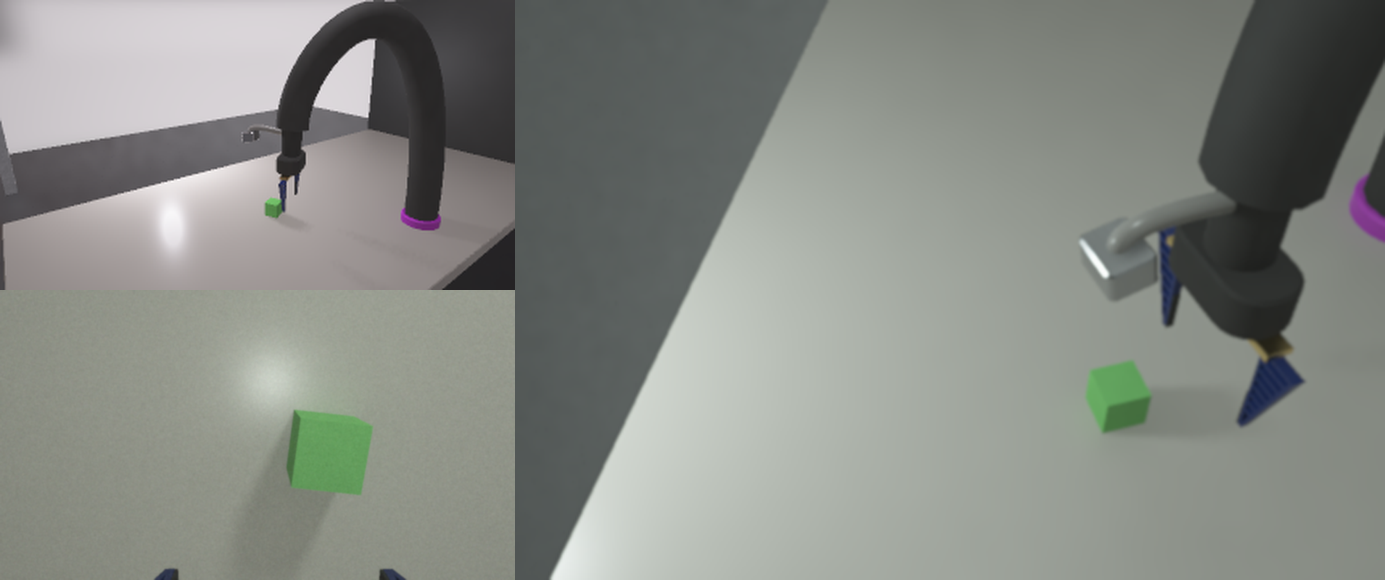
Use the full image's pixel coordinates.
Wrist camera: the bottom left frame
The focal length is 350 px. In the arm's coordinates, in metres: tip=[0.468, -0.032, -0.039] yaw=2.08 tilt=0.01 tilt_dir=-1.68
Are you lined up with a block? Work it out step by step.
Block: at (328, 452)
Spot straight below the gripper: (274, 523)
Error right in the image ~ 0.025 m
Error up in the image ~ 0.053 m
Image right, in the arm's axes = (cos(yaw), sin(yaw)) = (cos(2.08), sin(2.08)) = (-0.487, 0.873)
Image up, in the arm's axes = (-sin(yaw), cos(yaw)) = (-0.873, -0.487)
Move = error right * image right + error up * image up = 0.025 * (-0.487, 0.873) + 0.053 * (-0.873, -0.487) = (-0.058, -0.004) m
Target = tip + move = (0.468, -0.032) + (-0.058, -0.004) = (0.410, -0.036) m
Length of the move = sqrt((-0.058)**2 + (-0.004)**2) = 0.058 m
Lined up (within 0.02 m)? 0.058 >= 0.02, so no
